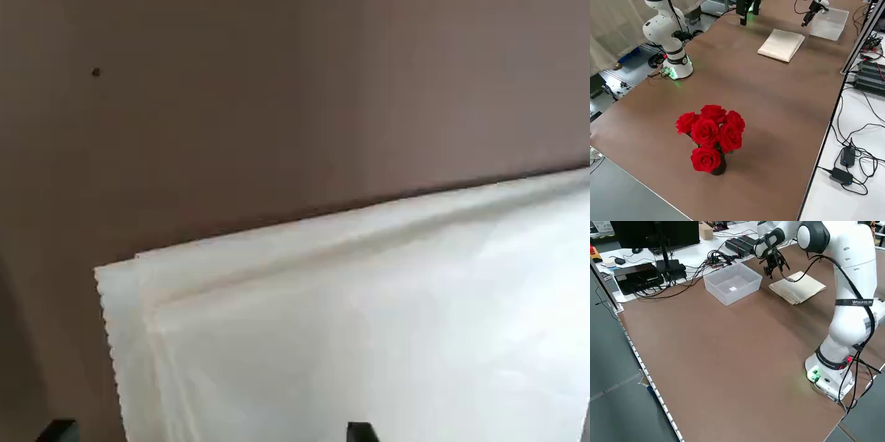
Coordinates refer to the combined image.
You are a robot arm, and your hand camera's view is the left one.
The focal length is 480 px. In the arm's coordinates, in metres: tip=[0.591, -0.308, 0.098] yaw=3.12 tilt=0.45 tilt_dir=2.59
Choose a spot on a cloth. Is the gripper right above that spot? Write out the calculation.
Cloth: pixel (377, 342)
Where the gripper would land: (155, 323)
Offset right in the picture: about 0.127 m
Offset up in the picture: about -0.033 m
Picture right, in the arm's axes = (cos(yaw), sin(yaw)) = (cos(3.12), sin(3.12)) = (-1.000, 0.022)
Picture up, in the arm's axes = (-sin(yaw), cos(yaw)) = (-0.022, -1.000)
Move = offset right * picture right + offset up * picture up = 0.127 * (-1.000, 0.022) + (-0.033) * (-0.022, -1.000) = (-0.126, 0.036) m
Goal = tip + move = (0.591, -0.308) + (-0.126, 0.036) = (0.465, -0.272) m
Distance to move = sqrt((-0.126)^2 + 0.036^2) = 0.131 m
Lined up (within 0.02 m)? 0.131 >= 0.02, so no
